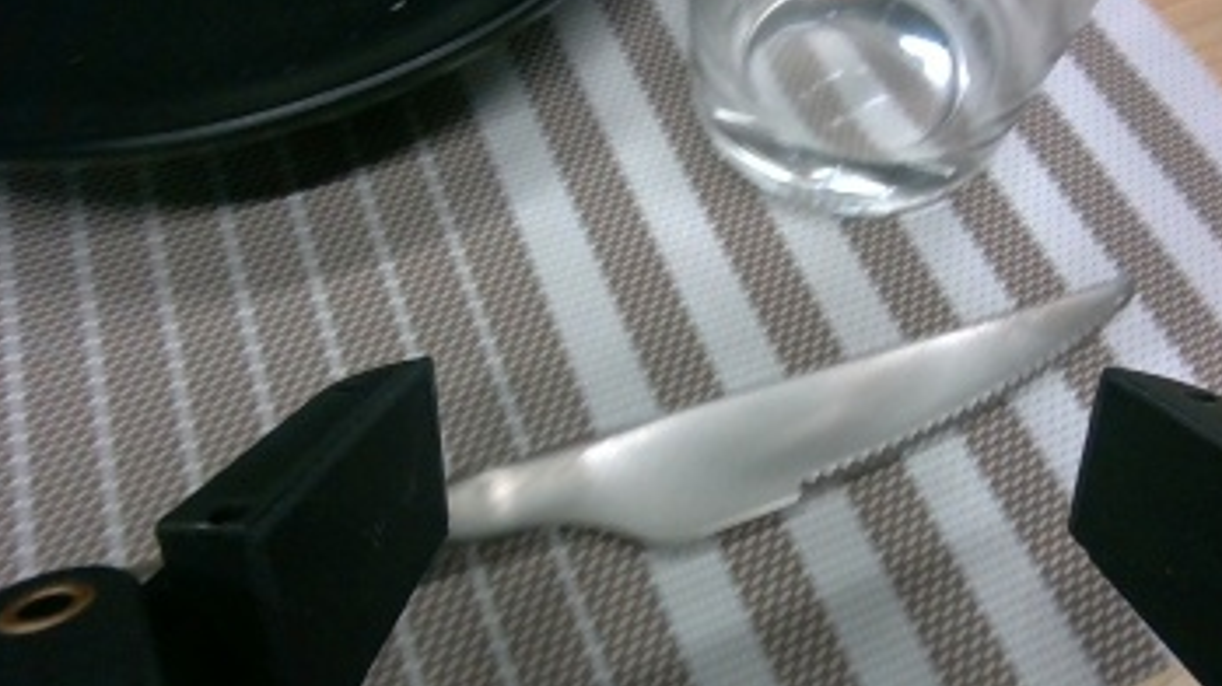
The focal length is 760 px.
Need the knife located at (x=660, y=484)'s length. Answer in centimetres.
Roughly 10.2 centimetres.
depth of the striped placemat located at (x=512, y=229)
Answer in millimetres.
Looks like 144 millimetres.
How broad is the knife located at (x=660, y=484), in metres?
About 0.017 metres, judging by the image.
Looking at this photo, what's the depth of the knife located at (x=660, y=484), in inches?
The camera is 4.7 inches from the knife located at (x=660, y=484).
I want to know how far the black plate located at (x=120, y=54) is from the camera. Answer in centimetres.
That's 14.6 centimetres.
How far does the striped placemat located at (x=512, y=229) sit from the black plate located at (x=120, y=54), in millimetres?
They're about 84 millimetres apart.
